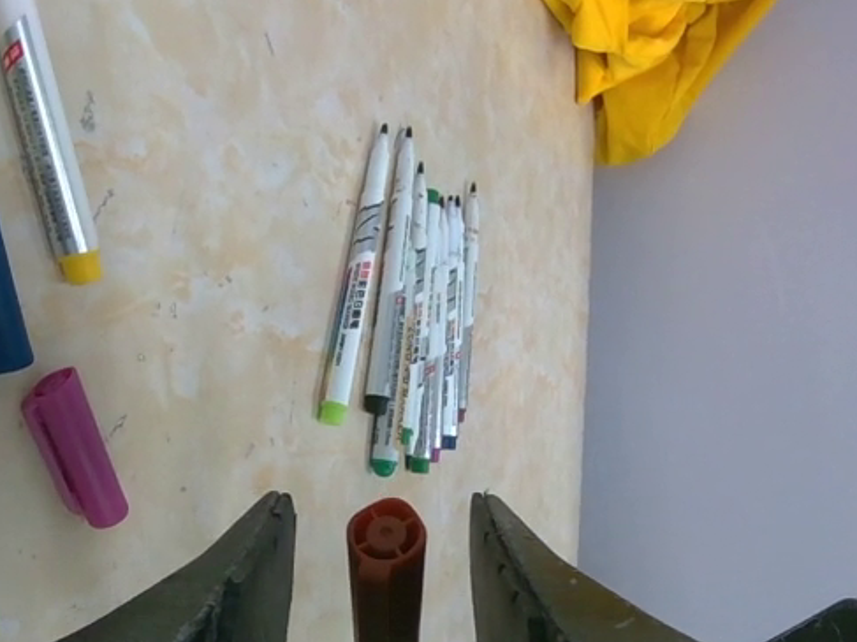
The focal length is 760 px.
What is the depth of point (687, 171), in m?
0.747
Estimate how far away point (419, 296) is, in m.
0.359
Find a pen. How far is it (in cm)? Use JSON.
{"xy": [375, 182], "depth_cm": 32.2}
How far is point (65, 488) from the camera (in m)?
0.188
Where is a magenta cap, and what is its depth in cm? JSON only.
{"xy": [53, 407], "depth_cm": 17.9}
